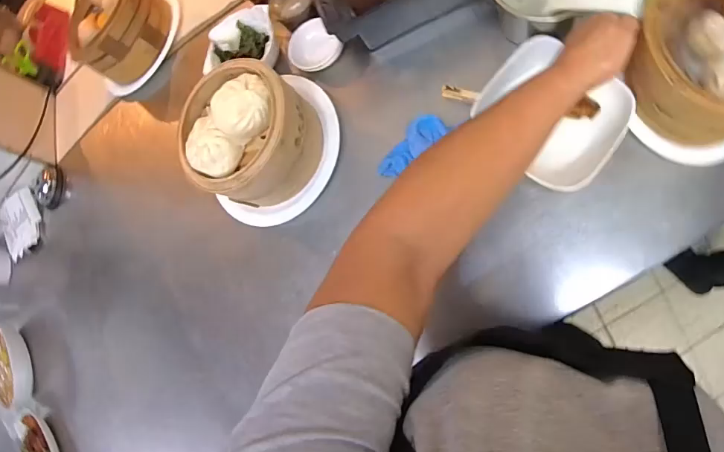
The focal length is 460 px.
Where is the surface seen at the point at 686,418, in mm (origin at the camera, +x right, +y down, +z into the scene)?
(179, 119, 199)

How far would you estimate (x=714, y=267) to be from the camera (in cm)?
99.4

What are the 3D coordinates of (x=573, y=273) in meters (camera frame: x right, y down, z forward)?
(0.232, 0.055, 0.468)

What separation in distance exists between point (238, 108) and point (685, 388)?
452mm

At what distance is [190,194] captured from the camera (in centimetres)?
61.4

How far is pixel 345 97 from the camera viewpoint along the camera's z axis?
554 mm

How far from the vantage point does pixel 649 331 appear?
1.111m

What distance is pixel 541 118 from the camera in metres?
0.328

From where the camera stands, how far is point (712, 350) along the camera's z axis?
0.973m

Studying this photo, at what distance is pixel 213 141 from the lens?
456 millimetres

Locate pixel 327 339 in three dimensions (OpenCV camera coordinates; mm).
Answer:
(-20, 60, 240)

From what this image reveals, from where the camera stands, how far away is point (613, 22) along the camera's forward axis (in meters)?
0.332

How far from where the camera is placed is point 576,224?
45.8cm
